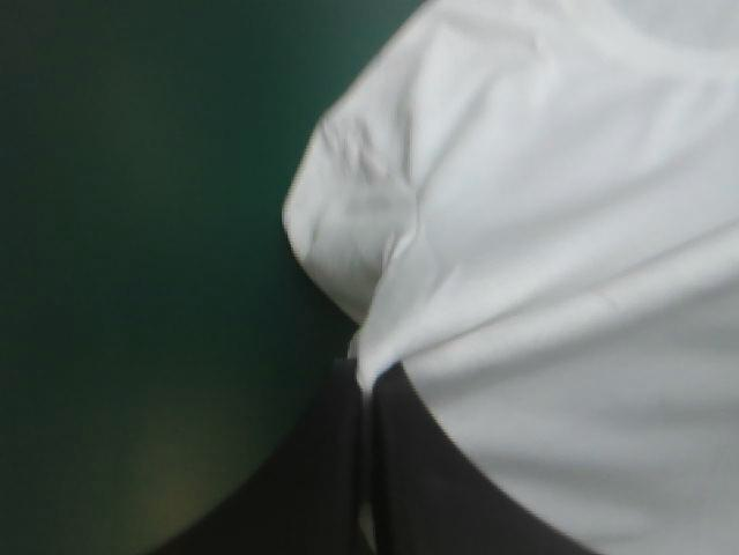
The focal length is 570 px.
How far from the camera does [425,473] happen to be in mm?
75

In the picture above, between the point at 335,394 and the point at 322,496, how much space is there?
0.029 meters

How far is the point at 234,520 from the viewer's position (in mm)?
64

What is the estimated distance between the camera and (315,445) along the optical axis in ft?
0.272

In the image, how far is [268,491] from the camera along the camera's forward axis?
7.1 cm

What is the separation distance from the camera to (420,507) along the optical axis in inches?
2.65

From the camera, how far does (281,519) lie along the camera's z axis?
0.064 m

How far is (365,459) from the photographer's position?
0.346 feet

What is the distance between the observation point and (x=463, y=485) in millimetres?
73

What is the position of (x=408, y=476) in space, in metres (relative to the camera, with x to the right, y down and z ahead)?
(0.006, 0.030, 0.075)

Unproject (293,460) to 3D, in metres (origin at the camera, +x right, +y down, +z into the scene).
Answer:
(-0.010, 0.029, 0.080)

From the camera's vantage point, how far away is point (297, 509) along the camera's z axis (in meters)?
0.067

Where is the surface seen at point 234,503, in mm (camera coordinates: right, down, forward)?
(-15, 30, 67)
